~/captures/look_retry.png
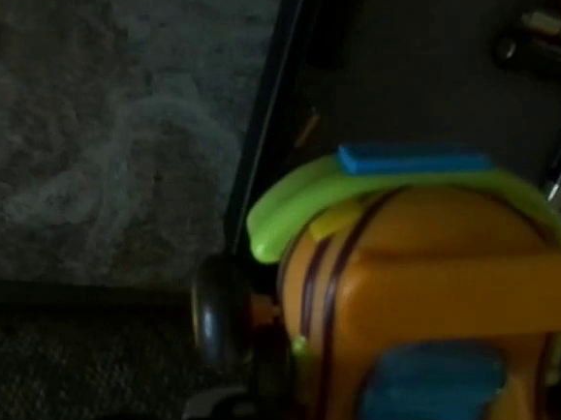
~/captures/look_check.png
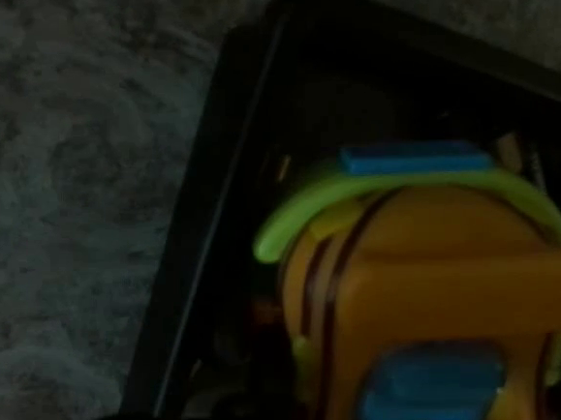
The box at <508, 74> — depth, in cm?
17.1
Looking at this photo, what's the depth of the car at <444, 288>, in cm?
13.6
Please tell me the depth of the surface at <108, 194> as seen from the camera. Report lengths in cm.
18.6
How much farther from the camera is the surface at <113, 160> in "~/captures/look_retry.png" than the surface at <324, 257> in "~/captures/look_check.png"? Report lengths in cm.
10.2
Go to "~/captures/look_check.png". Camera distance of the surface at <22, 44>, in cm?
16.4
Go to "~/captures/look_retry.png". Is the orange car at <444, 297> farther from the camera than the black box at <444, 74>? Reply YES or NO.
NO
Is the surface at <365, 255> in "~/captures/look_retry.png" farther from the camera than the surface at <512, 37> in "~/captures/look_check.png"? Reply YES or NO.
NO
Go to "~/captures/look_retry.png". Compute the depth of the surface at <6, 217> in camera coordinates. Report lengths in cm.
24.2
